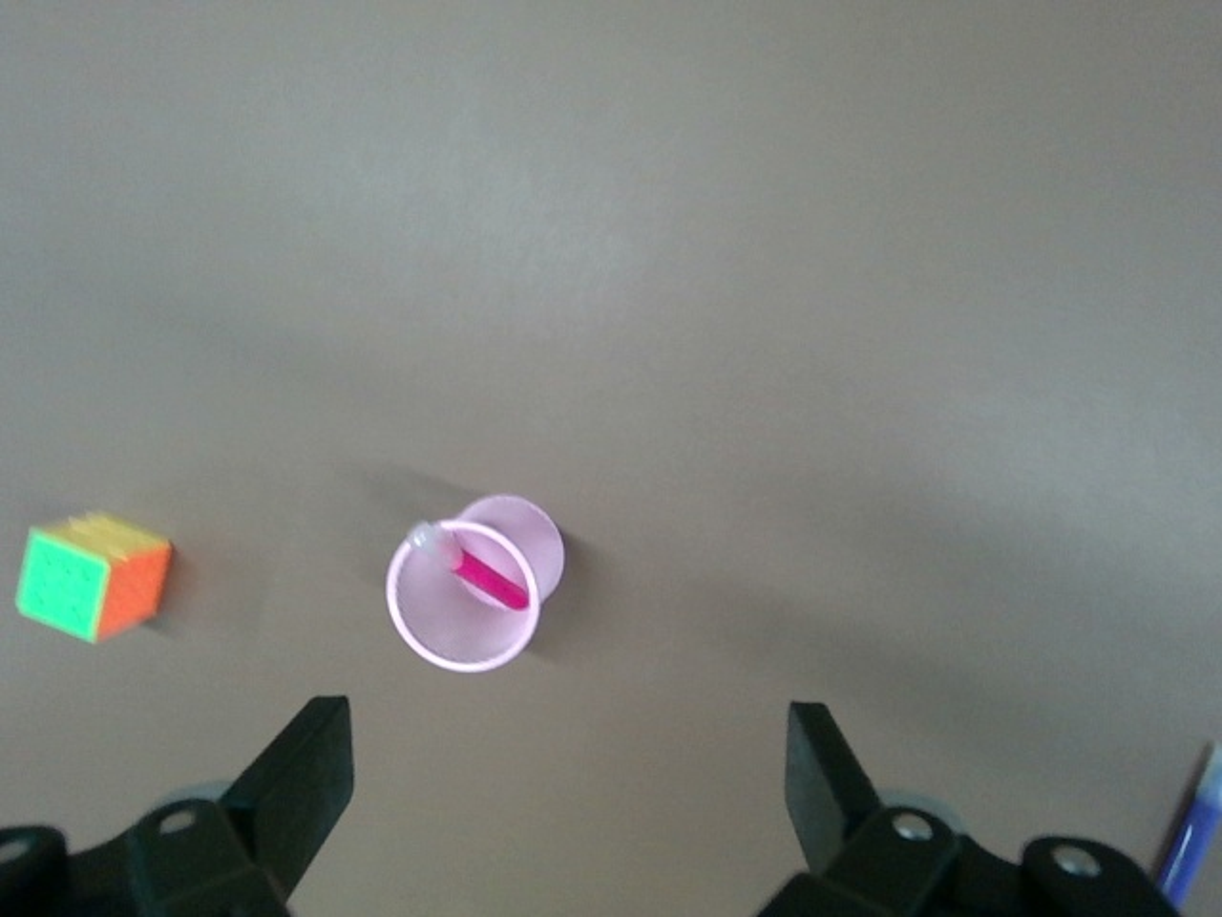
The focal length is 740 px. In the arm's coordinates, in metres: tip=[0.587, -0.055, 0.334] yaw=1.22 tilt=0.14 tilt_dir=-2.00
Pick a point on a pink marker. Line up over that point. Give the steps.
Pink marker: at (440, 543)
Spot straight below the gripper: (672, 519)
Error right in the picture ≈ -0.123 m
Error up in the picture ≈ 0.002 m
Picture right, in the arm's axes = (cos(yaw), sin(yaw)) = (cos(1.22), sin(1.22)) = (0.344, 0.939)
Picture up, in the arm's axes = (-sin(yaw), cos(yaw)) = (-0.939, 0.344)
Move = error right × picture right + error up × picture up = -0.123 × (0.344, 0.939) + 0.002 × (-0.939, 0.344) = (-0.044, -0.115) m
Goal = tip + move = (0.587, -0.055) + (-0.044, -0.115) = (0.543, -0.170) m
Length of the move = √((-0.044)² + (-0.115)²) = 0.123 m
Lined up to begin with (within 0.02 m)? 0.123 ≥ 0.02, so no
